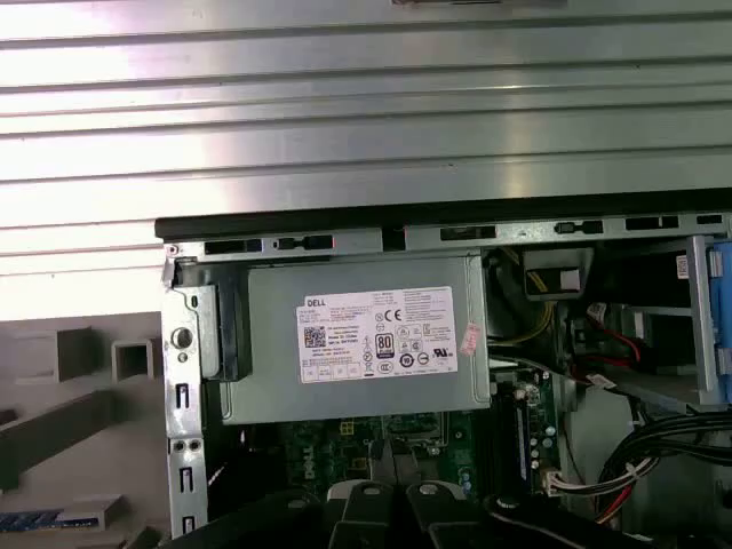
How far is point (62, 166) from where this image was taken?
0.380 meters

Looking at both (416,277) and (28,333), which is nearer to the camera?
(416,277)

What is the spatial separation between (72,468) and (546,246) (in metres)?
0.396

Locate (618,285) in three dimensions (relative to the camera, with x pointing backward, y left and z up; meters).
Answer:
(-0.299, -0.168, -0.004)

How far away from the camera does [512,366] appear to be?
369mm

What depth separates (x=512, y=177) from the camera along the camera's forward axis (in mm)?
391

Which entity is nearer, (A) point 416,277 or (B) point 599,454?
(A) point 416,277

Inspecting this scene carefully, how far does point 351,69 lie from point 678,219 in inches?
11.11

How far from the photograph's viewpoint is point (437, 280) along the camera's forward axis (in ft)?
0.738

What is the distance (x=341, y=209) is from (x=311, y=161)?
0.618 feet

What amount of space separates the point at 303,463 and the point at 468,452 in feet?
0.436

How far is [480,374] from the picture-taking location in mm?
224

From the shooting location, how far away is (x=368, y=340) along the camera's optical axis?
0.223m

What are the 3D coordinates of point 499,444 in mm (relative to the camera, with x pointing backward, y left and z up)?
(-360, -106, -131)

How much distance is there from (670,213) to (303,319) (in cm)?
18.8

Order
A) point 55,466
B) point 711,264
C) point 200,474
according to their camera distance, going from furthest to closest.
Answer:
point 55,466
point 711,264
point 200,474

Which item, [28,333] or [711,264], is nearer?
[711,264]

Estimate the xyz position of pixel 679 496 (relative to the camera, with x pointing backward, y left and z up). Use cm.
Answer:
(-37.9, -26.6, -18.4)

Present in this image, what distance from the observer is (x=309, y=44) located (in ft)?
1.276

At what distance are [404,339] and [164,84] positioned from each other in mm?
319

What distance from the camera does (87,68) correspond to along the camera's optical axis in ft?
1.258

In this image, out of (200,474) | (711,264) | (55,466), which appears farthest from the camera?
(55,466)

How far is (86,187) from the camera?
0.380 m
